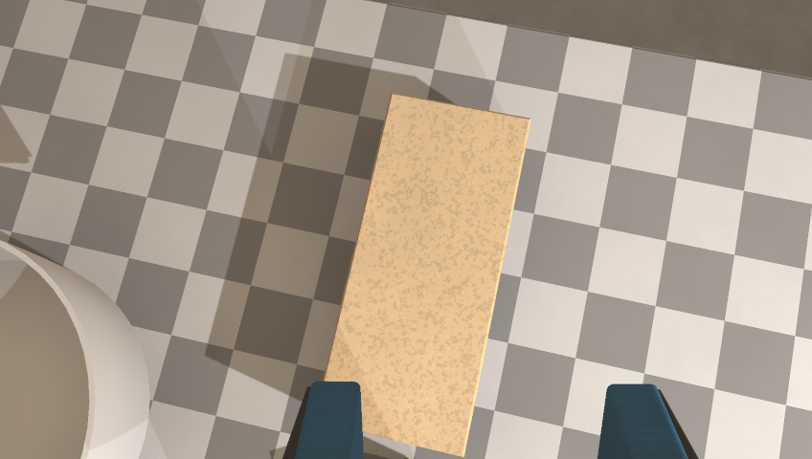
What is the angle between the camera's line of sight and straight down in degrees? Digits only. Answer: 12
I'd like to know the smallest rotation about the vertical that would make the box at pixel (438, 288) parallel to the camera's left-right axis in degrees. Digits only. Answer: 78
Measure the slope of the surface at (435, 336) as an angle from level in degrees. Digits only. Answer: 0
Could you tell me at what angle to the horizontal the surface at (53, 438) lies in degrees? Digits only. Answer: 0
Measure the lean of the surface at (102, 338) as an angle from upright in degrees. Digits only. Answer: 4
